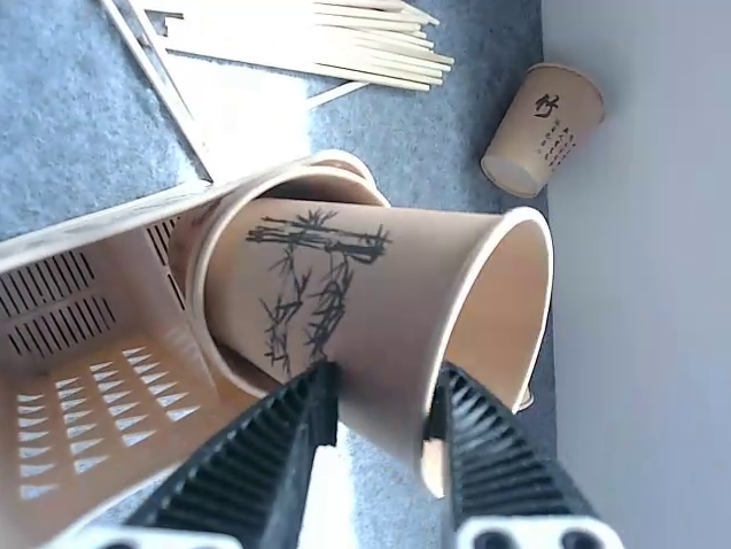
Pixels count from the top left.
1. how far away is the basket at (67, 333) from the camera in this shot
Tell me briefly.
Maybe 27.4 cm.
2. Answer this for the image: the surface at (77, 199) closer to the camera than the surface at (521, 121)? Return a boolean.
true
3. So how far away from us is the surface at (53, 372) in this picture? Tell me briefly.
Estimated at 27.0 cm.
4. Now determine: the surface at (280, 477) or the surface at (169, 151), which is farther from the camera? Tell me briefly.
The surface at (169, 151), I'd say.
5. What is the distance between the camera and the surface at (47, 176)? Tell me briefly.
I'd say 26.4 cm.
